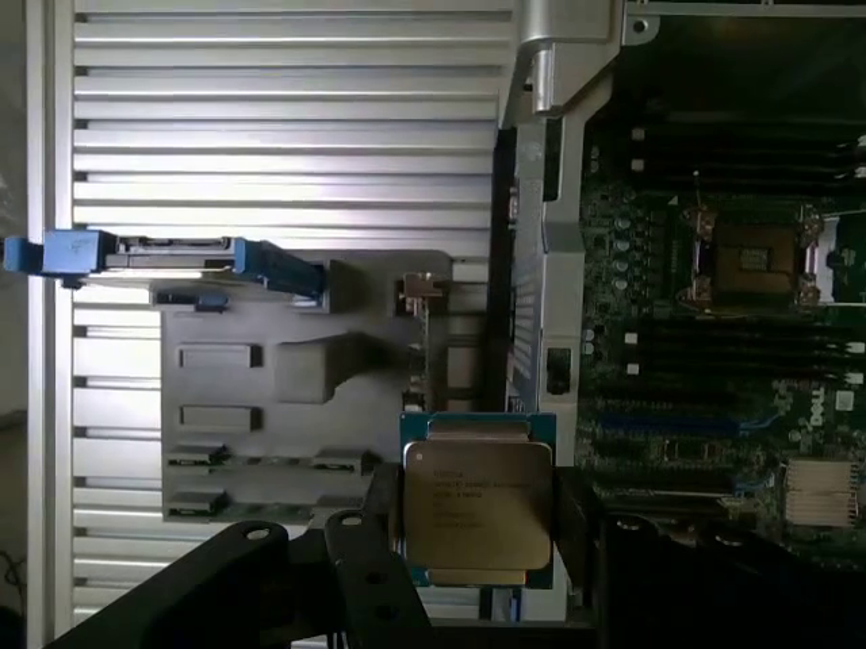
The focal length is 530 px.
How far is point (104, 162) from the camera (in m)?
0.408
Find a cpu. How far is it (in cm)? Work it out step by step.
Position in the image: (476, 499)
Opposite edges: (478, 414), (478, 584)
Span in the image = 584 − 414 = 170 px
Physical span ≈ 4.4 cm
Depth = focal length × physical span ÷ span in the image = 530 × 4.4 ÷ 170 = 13.7 cm
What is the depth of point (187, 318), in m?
0.400
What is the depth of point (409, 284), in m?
0.272
